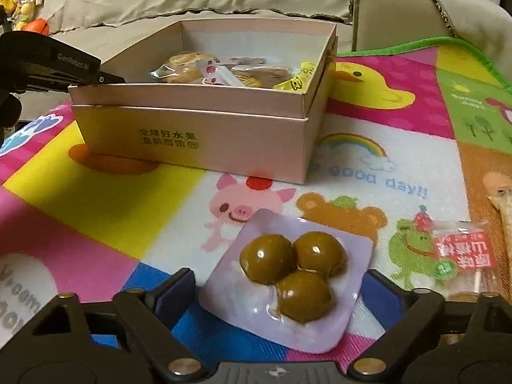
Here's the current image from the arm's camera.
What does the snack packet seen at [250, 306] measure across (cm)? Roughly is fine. about 8 cm
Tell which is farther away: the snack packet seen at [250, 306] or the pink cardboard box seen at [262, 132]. the pink cardboard box
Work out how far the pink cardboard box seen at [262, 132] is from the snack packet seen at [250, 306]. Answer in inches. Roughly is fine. about 4 in
